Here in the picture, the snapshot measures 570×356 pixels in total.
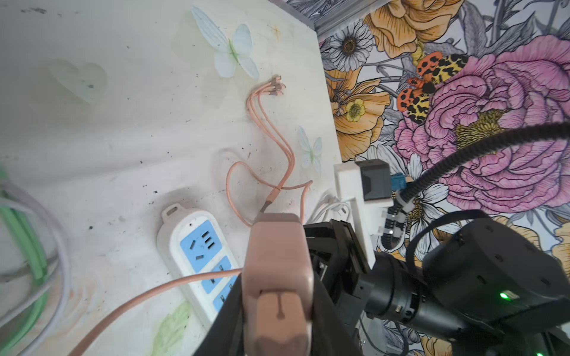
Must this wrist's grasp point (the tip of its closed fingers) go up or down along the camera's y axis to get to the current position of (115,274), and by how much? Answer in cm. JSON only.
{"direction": "down", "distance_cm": 2.8}

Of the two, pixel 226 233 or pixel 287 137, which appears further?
pixel 287 137

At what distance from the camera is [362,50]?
21.97 inches

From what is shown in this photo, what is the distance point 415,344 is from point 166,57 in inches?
37.68

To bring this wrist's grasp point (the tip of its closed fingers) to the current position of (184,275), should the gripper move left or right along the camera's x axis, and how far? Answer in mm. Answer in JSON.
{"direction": "left", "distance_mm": 86}

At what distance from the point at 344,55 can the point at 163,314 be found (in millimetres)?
670

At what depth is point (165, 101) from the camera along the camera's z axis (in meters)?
0.211

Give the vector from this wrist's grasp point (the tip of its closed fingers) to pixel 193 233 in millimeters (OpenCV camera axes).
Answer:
(-80, 5, 98)

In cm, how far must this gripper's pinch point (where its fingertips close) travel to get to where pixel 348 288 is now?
10.9

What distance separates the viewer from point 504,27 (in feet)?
1.317

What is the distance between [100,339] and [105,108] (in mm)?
172

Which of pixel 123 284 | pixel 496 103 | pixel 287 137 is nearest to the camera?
pixel 123 284

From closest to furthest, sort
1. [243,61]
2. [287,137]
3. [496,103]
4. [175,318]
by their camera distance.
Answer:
[175,318] < [243,61] < [287,137] < [496,103]

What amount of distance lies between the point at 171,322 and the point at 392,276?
21.7 cm

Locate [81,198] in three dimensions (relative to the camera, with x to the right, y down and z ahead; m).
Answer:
(-0.150, 0.020, 0.153)

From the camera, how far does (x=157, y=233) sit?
0.190 metres

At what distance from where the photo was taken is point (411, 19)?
18.95 inches

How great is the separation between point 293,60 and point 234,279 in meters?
0.400

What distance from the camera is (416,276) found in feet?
0.645

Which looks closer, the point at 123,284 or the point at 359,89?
the point at 123,284

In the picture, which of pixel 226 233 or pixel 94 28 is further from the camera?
pixel 226 233

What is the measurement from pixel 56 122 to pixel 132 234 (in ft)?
0.320

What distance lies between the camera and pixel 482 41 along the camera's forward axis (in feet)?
1.384

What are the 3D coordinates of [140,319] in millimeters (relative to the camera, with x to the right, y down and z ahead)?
(-118, 120, 172)

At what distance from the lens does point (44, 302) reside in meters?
0.132

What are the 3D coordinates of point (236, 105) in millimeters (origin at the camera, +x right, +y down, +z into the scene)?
(-59, -89, 287)

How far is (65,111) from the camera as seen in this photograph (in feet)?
0.499
